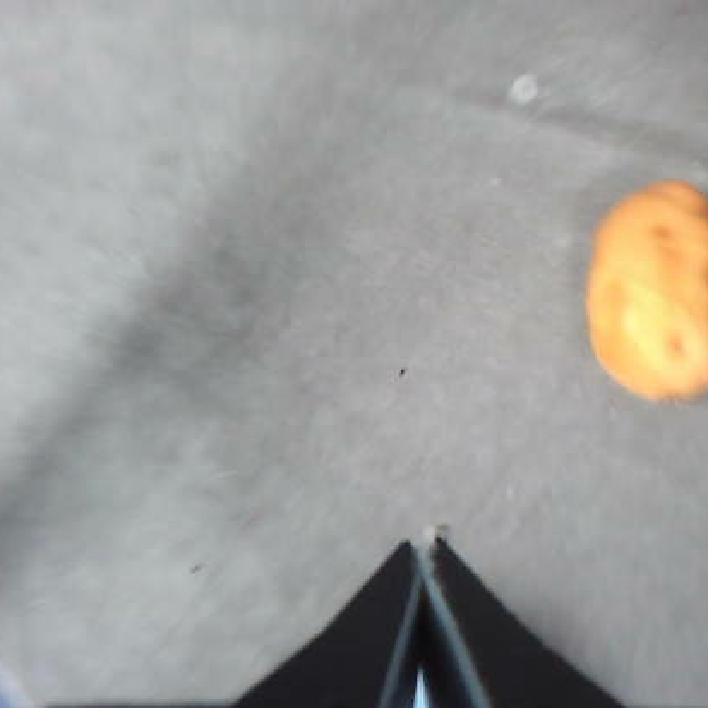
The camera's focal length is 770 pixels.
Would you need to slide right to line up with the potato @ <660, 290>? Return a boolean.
True
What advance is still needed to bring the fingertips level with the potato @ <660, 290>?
About 198 mm, forward only.
